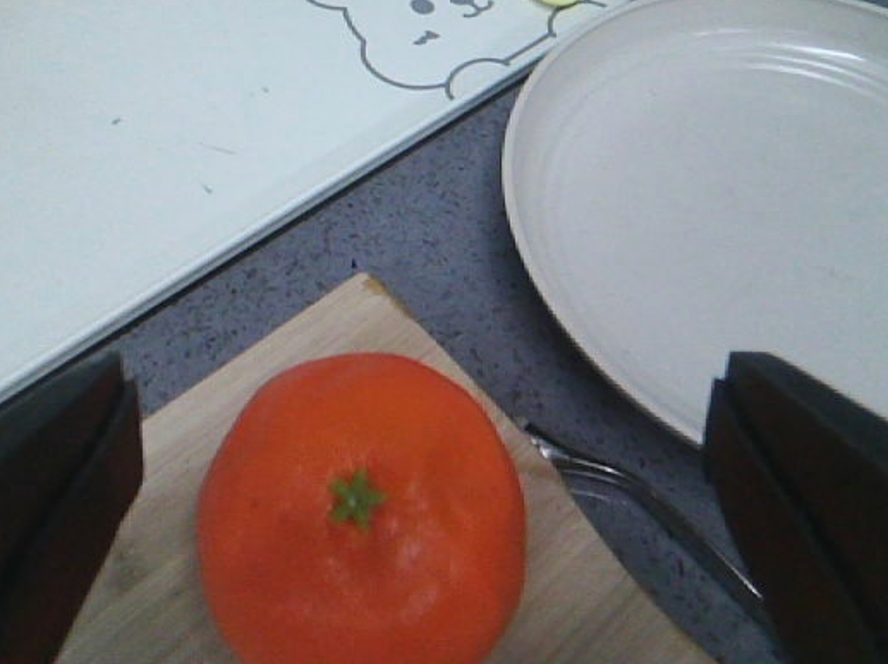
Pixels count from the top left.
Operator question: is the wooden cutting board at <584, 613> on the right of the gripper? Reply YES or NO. YES.
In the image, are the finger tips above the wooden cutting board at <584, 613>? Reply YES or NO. YES.
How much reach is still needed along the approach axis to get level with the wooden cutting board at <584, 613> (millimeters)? 58 millimeters.
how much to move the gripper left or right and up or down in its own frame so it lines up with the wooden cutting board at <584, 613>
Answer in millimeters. 39 millimeters to the right, 87 millimeters down.
